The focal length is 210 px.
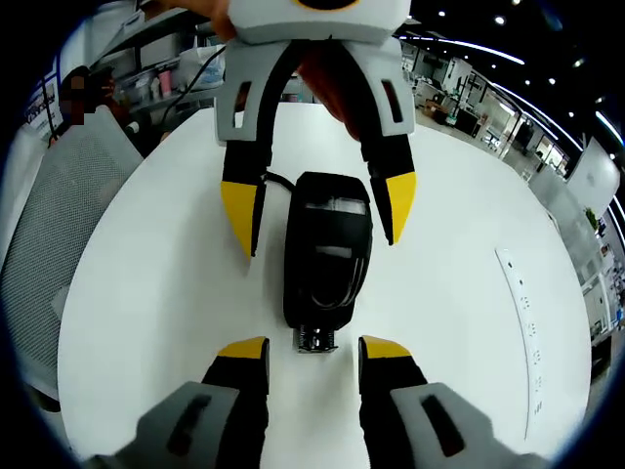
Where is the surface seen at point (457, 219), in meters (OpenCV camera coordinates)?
(0.206, -0.033, 0.251)

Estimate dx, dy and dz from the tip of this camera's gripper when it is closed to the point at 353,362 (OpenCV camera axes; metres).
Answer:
(0.023, 0.029, 0.010)

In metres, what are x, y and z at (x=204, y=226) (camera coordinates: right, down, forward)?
(-0.116, -0.017, 0.192)

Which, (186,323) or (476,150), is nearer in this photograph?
(186,323)

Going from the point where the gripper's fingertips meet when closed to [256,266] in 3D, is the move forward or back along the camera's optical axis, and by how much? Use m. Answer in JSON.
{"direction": "forward", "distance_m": 0.048}

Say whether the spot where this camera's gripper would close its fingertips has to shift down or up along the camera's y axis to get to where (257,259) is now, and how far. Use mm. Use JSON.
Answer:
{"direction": "up", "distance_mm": 46}

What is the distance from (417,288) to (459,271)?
0.236ft

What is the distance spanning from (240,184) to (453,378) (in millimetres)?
229

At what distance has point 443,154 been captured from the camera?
1.270ft

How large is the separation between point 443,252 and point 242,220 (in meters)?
0.21

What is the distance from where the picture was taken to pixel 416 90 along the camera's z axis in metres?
3.58

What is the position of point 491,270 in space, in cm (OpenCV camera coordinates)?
(23.7, 3.8, 20.4)

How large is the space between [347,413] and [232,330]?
0.11 meters

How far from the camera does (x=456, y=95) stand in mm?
3045

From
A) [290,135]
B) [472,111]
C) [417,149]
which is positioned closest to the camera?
[290,135]

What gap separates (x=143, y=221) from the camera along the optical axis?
0.18 metres

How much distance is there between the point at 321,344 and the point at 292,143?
295mm

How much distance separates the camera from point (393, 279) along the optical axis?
182 millimetres

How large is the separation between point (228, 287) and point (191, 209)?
0.362 ft

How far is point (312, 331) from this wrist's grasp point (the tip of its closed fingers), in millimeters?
9

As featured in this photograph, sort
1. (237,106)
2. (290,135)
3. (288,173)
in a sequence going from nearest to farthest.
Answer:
(237,106) < (288,173) < (290,135)

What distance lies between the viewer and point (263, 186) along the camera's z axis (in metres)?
0.12

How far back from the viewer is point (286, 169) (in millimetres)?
261

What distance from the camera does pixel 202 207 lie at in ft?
0.68

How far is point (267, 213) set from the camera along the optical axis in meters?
0.21

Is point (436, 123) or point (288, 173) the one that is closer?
point (288, 173)

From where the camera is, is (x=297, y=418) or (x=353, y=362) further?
(x=353, y=362)
